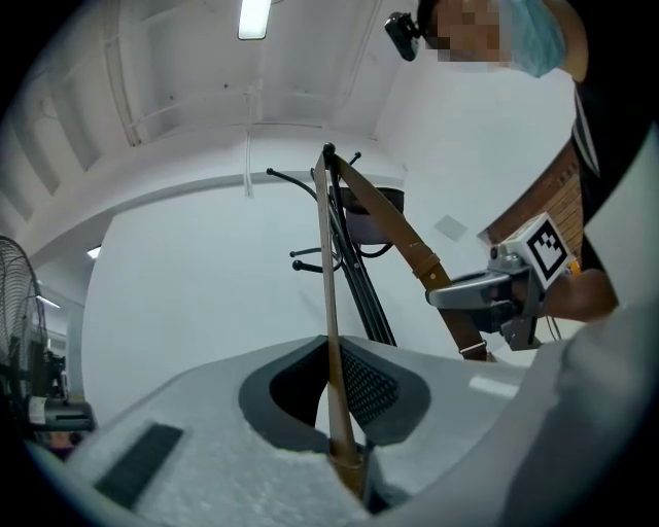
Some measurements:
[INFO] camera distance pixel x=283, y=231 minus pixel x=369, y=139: -88.4 cm
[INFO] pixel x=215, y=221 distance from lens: 68.0 cm
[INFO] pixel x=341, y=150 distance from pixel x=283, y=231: 107.9 cm
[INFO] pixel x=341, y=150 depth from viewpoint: 126.1 cm
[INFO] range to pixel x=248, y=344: 46.1 cm
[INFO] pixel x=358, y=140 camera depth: 150.8 cm
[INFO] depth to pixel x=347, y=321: 57.6 cm
